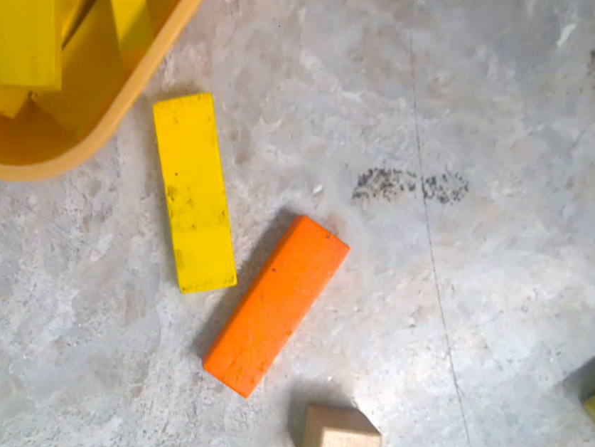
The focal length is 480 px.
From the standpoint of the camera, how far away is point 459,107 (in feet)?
0.910

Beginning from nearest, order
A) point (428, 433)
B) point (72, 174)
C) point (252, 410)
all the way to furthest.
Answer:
1. point (72, 174)
2. point (252, 410)
3. point (428, 433)

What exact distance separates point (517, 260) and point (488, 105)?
0.244 ft

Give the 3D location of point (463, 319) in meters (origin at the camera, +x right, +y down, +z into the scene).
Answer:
(0.080, 0.048, 0.283)

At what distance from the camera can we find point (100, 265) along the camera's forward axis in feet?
0.779

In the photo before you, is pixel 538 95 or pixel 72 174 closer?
pixel 72 174

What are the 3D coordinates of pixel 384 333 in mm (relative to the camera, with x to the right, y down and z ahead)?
(42, 55, 274)

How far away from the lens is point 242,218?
10.03 inches

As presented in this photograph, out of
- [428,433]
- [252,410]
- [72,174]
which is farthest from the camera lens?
[428,433]

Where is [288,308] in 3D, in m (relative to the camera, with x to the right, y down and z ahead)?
(-0.006, 0.040, 0.247)

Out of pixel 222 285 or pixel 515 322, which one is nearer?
pixel 222 285

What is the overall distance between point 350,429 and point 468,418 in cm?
7.7

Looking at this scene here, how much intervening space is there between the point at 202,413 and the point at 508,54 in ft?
0.744

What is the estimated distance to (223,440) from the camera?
256 mm

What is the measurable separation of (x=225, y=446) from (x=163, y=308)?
0.263 ft

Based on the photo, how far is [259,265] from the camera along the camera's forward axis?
0.257 metres

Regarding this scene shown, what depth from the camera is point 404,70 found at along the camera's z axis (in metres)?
0.270

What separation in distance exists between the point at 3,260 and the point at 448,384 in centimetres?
24.6

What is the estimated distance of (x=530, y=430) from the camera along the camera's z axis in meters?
0.294

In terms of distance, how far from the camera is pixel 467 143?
0.915 feet

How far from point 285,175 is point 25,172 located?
132mm

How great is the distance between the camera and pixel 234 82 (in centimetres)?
25.1

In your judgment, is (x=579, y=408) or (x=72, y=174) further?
(x=579, y=408)
